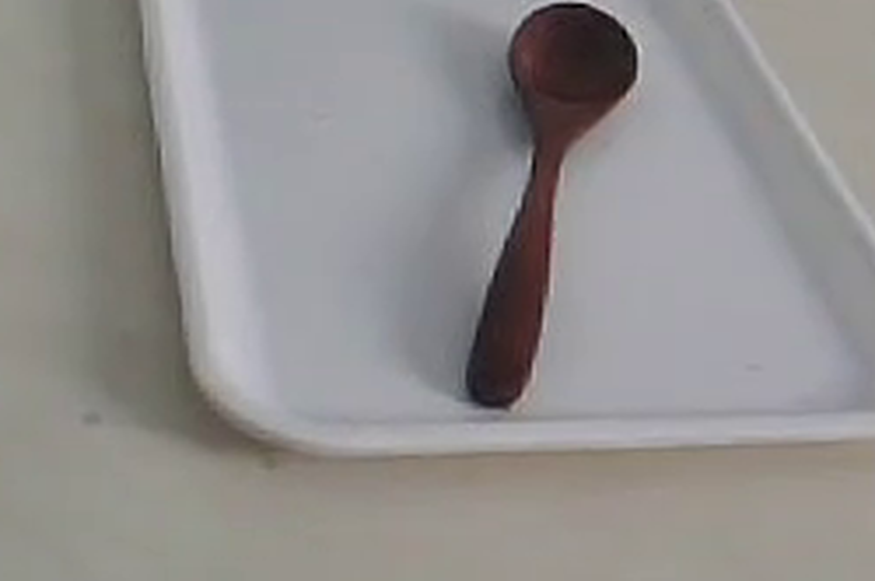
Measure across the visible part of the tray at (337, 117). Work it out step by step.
Real size ≈ 19.4 cm
Edge pixels: (164, 185), (826, 167)
Apparent size = √((826 − 164)² + (185 − 167)²) = 662 px
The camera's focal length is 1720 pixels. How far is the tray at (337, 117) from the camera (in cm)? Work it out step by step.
Distance = focal length × real size / apparent size = 1720 × 19.4 / 662 = 50.4 cm
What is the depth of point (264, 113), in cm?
48.9
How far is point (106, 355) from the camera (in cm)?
39.6
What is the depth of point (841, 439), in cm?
42.1
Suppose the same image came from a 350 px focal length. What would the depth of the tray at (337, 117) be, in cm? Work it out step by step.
Distance = focal length × real size / apparent size = 350 × 19.4 / 662 = 10.3 cm
